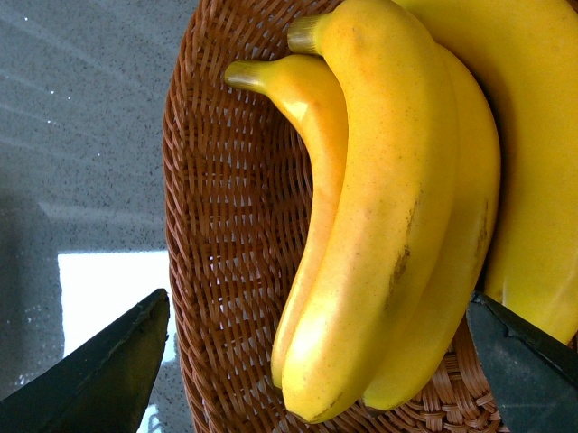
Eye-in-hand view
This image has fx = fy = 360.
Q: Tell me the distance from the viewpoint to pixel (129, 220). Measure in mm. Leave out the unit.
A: 307
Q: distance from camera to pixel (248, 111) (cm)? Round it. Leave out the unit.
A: 23
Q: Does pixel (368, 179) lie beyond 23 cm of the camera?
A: No
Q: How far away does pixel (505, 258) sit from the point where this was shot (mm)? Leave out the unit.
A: 140
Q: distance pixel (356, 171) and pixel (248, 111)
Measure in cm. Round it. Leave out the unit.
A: 12
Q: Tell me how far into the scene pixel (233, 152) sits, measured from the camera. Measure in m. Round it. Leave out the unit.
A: 0.22
